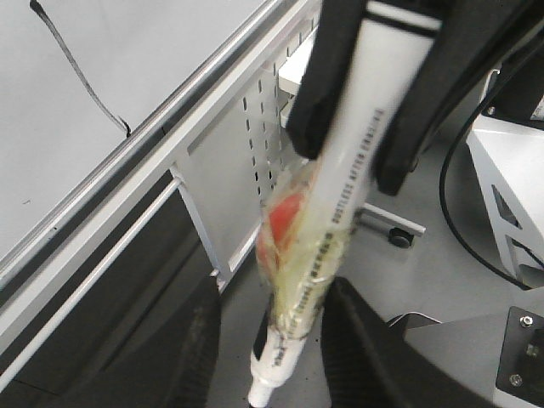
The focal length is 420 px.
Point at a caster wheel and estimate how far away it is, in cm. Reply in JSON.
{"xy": [403, 240], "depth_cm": 121.4}
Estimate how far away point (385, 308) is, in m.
1.15
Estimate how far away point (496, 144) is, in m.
0.49
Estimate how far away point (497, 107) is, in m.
0.50
